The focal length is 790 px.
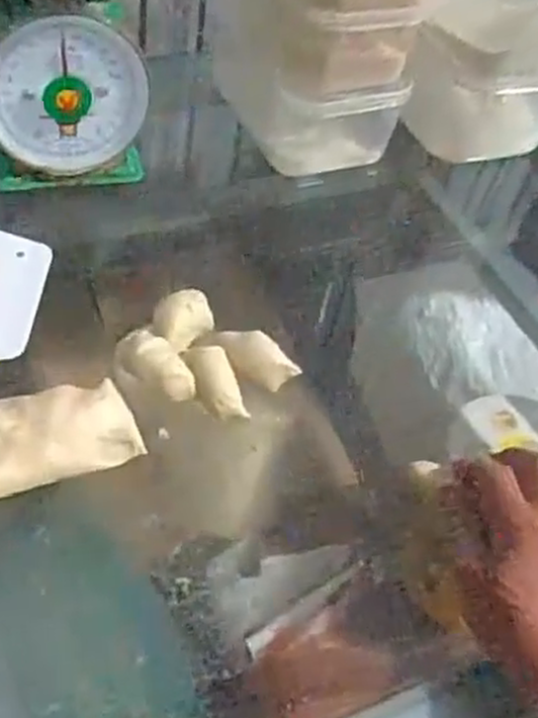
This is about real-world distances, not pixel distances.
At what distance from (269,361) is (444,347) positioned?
1.963ft

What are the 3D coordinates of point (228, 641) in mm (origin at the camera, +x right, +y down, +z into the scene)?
(-51, 345, 987)

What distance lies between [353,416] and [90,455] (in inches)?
31.99

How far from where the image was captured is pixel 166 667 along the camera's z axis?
988 millimetres

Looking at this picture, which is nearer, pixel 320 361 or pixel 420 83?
pixel 420 83

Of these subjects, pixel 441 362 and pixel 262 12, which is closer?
pixel 262 12

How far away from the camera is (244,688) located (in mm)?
972

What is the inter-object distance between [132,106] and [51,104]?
70mm

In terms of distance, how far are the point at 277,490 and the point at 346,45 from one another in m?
0.65

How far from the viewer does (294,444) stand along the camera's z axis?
45.30 inches

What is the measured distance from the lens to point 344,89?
68.8cm

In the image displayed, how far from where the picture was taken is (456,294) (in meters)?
1.13

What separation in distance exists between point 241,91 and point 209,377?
350 millimetres

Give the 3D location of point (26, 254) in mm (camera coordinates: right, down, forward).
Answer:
(-193, -83, 615)

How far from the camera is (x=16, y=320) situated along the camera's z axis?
0.57 metres

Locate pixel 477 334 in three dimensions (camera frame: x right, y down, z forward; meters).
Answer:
(0.290, -0.036, 1.122)

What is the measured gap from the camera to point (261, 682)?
38.44 inches

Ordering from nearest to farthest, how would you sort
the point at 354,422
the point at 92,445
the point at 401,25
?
1. the point at 92,445
2. the point at 401,25
3. the point at 354,422

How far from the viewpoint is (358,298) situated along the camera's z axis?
124.6 cm

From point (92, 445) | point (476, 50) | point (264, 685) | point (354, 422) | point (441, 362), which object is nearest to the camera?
point (92, 445)

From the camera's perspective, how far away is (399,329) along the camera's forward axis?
1201 millimetres

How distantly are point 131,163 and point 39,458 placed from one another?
32.1 centimetres

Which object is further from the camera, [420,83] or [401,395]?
[401,395]
